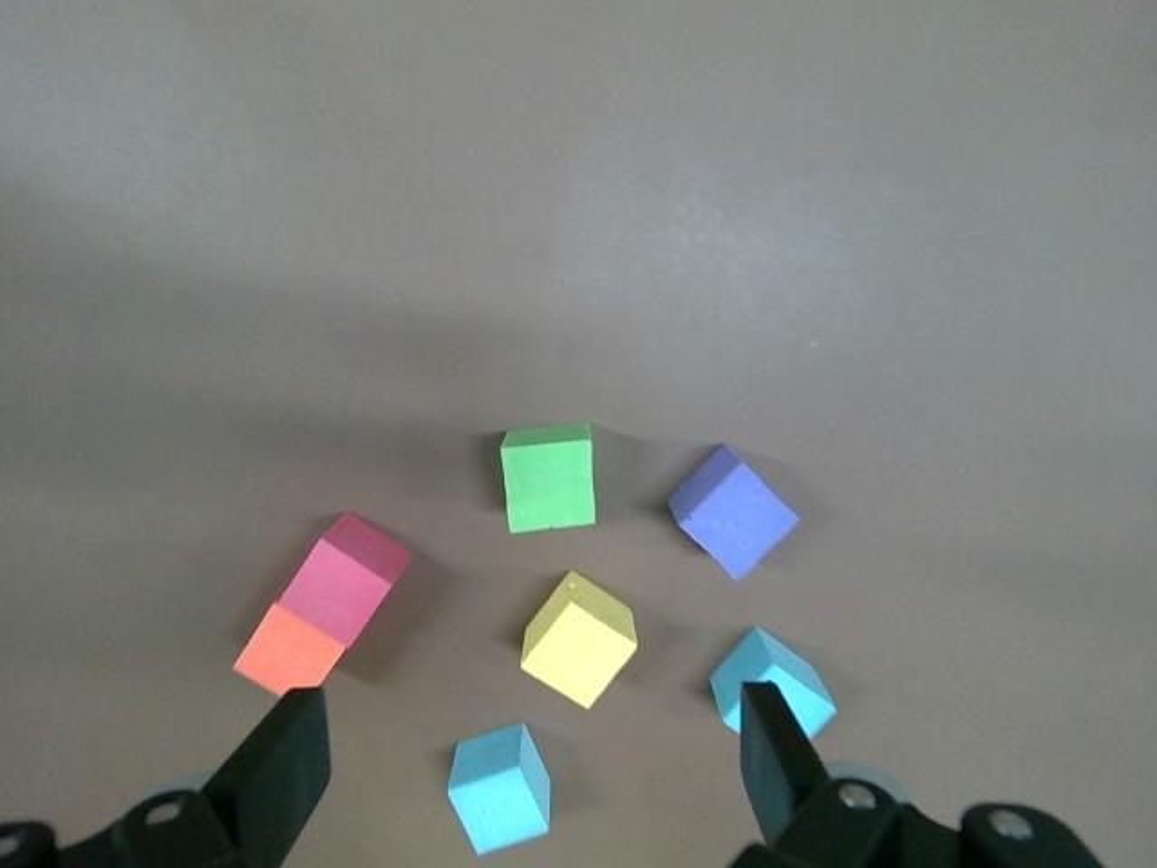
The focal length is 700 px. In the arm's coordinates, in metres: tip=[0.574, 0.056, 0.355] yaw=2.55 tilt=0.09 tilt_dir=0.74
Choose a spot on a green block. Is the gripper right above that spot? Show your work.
Green block: pixel (548, 462)
Spot straight below the gripper: (573, 418)
Offset right in the picture ≈ -0.016 m
Offset up in the picture ≈ -0.018 m
Picture right, in the arm's axes = (cos(yaw), sin(yaw)) = (cos(2.55), sin(2.55)) = (-0.830, 0.558)
Picture up, in the arm's axes = (-sin(yaw), cos(yaw)) = (-0.558, -0.830)
Move = offset right × picture right + offset up × picture up = -0.016 × (-0.830, 0.558) + (-0.018) × (-0.558, -0.830) = (0.023, 0.006) m
New position = tip + move = (0.574, 0.056) + (0.023, 0.006) = (0.597, 0.062) m
Distance to move = √(0.023² + 0.006²) = 0.024 m
Lined up (within 0.02 m)? 0.024 ≥ 0.02, so no
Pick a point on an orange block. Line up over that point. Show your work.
Orange block: pixel (286, 655)
Spot straight below the gripper: (573, 418)
Offset right in the picture ≈ -0.204 m
Offset up in the picture ≈ -0.159 m
Picture right, in the arm's axes = (cos(yaw), sin(yaw)) = (cos(2.55), sin(2.55)) = (-0.830, 0.558)
Picture up, in the arm's axes = (-sin(yaw), cos(yaw)) = (-0.558, -0.830)
Move = offset right × picture right + offset up × picture up = -0.204 × (-0.830, 0.558) + (-0.159) × (-0.558, -0.830) = (0.258, 0.018) m
New position = tip + move = (0.574, 0.056) + (0.258, 0.018) = (0.832, 0.074) m
Distance to move = √(0.258² + 0.018²) = 0.259 m
Lined up to begin with (within 0.02 m)? 0.259 ≥ 0.02, so no
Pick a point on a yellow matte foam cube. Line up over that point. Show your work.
Yellow matte foam cube: pixel (581, 637)
Spot straight below the gripper: (573, 418)
Offset right in the picture ≈ 0.005 m
Offset up in the picture ≈ -0.145 m
Picture right, in the arm's axes = (cos(yaw), sin(yaw)) = (cos(2.55), sin(2.55)) = (-0.830, 0.558)
Picture up, in the arm's axes = (-sin(yaw), cos(yaw)) = (-0.558, -0.830)
Move = offset right × picture right + offset up × picture up = 0.005 × (-0.830, 0.558) + (-0.145) × (-0.558, -0.830) = (0.077, 0.123) m
New position = tip + move = (0.574, 0.056) + (0.077, 0.123) = (0.651, 0.179) m
Distance to move = √(0.077² + 0.123²) = 0.145 m
Lined up to begin with (within 0.02 m)? 0.145 ≥ 0.02, so no
